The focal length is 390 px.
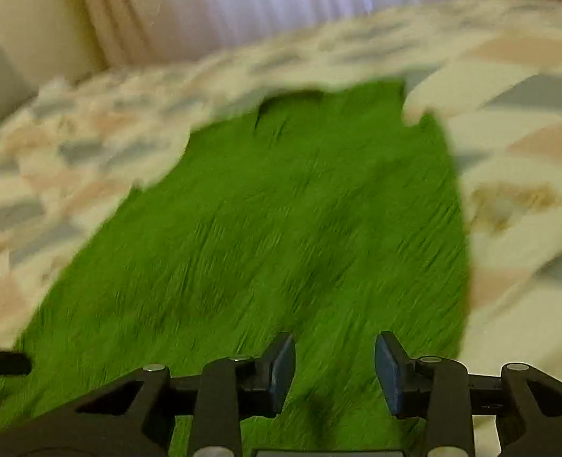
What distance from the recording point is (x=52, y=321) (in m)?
0.312

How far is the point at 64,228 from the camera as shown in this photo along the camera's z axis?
518mm

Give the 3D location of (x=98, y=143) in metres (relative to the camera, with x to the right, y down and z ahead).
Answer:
(-0.475, -0.221, 0.927)

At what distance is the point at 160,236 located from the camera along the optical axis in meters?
0.322

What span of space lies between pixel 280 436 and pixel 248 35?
202.1 cm

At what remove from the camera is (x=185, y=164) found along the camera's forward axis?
1.731ft

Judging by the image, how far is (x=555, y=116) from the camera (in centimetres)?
32.6

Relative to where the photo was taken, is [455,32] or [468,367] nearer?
[468,367]

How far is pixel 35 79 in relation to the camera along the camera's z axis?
5.237ft

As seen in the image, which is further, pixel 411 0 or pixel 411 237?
pixel 411 0

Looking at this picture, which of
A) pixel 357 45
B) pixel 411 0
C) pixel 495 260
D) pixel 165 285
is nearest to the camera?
pixel 495 260

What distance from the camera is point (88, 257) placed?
36.8cm

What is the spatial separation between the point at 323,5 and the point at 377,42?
1.058 m

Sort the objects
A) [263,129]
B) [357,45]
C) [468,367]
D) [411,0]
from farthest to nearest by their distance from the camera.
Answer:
1. [411,0]
2. [357,45]
3. [263,129]
4. [468,367]

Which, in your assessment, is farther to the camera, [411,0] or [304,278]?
[411,0]

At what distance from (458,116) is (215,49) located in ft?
5.984

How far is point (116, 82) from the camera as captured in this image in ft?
4.279

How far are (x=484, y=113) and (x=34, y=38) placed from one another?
208.1 cm

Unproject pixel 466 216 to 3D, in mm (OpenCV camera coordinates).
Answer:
(130, -10, 256)

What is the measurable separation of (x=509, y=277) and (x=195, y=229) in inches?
9.06

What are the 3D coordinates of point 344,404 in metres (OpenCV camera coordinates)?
(0.028, 0.082, 0.168)

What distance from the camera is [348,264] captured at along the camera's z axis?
246 millimetres

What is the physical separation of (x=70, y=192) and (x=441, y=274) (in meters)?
0.688
